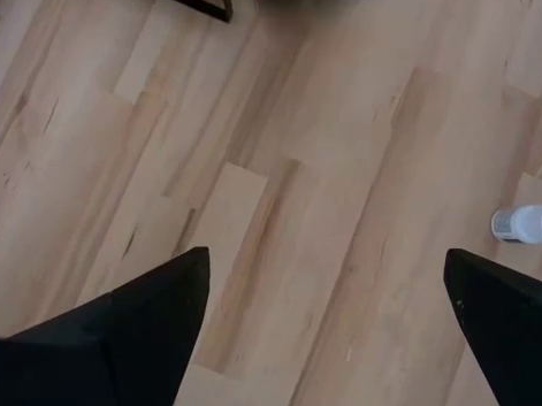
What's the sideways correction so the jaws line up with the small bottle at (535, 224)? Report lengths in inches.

Roughly 7.3 in to the right for the small bottle at (535, 224).

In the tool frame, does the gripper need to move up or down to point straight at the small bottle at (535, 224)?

To aim directly at the small bottle at (535, 224), the end effector must shift, in its own frame, down.

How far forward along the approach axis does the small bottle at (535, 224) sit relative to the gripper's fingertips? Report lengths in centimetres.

About 18.8 cm along the axis.

